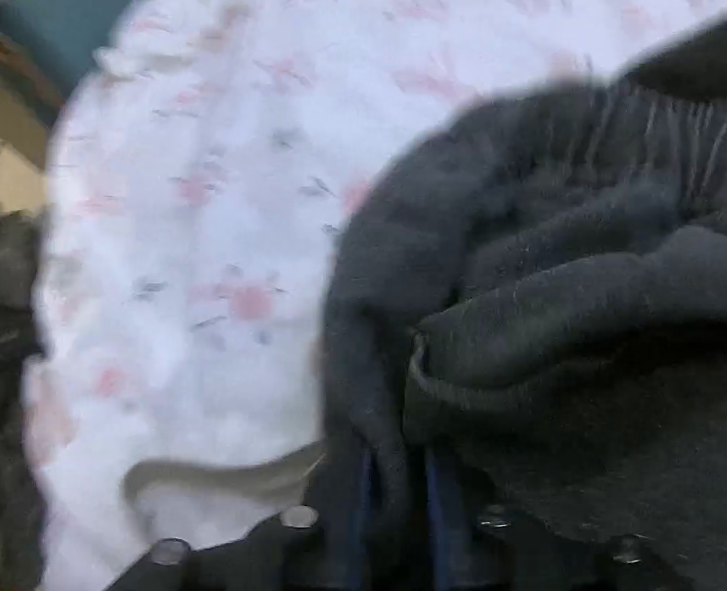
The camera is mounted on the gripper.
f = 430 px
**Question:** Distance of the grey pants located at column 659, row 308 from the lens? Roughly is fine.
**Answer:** 0.09 m

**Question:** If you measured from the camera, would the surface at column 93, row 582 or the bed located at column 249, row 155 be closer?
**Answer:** The surface at column 93, row 582

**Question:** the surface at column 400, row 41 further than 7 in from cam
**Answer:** Yes

